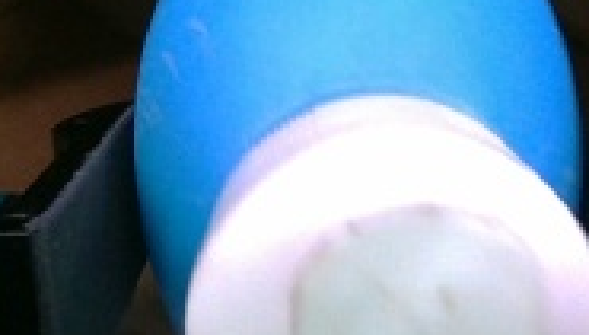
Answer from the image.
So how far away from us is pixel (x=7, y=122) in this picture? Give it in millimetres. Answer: 142
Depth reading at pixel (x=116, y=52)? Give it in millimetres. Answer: 217
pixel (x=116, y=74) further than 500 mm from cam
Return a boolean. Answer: false
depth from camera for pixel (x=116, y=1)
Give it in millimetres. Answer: 231
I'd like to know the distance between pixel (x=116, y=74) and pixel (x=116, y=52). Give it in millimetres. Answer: 17
